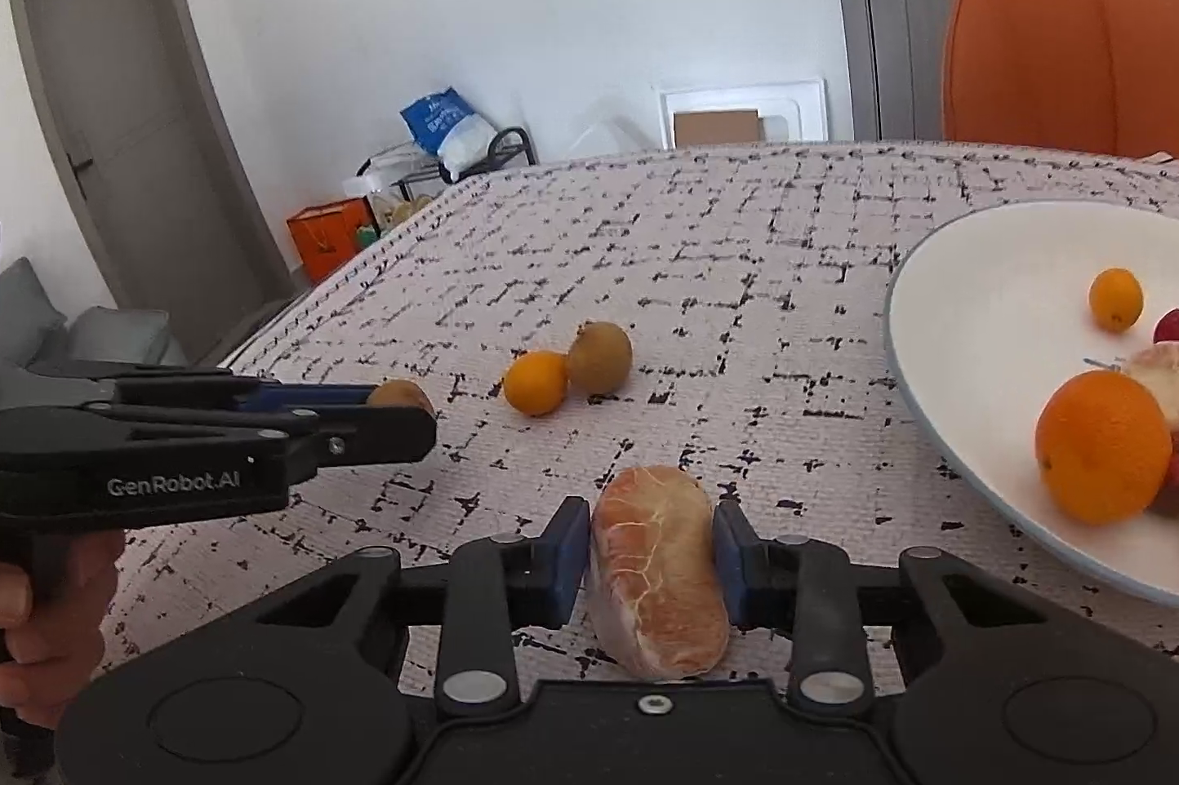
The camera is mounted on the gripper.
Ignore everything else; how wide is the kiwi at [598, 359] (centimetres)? The kiwi at [598, 359]: about 2.4 cm.
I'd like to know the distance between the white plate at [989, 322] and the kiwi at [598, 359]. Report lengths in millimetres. Somewhere around 149 mm.
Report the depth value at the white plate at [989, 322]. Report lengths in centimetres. It's about 20.6 cm away.
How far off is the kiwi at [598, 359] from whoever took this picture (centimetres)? That's 22.8 cm.
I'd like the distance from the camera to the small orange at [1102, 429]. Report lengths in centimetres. About 12.4 cm.
